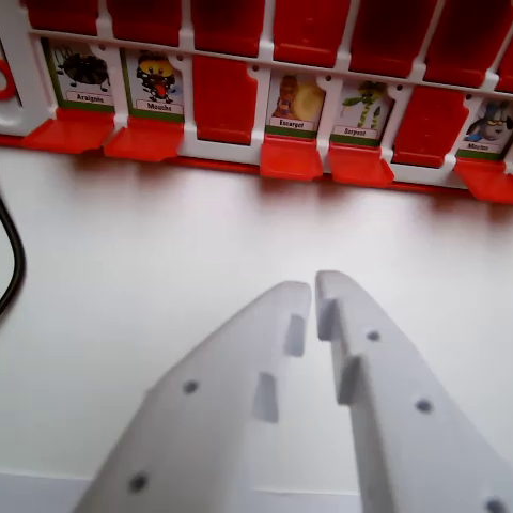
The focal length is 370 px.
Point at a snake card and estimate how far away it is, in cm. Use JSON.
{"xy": [361, 111], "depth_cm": 17.3}
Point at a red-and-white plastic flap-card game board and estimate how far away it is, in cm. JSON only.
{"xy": [250, 150], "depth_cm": 17.8}
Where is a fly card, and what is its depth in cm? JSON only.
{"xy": [157, 84], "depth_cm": 16.5}
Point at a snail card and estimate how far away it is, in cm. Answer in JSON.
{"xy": [295, 103], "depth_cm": 17.0}
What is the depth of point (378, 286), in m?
0.20
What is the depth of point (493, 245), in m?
0.21
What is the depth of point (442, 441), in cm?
5.4
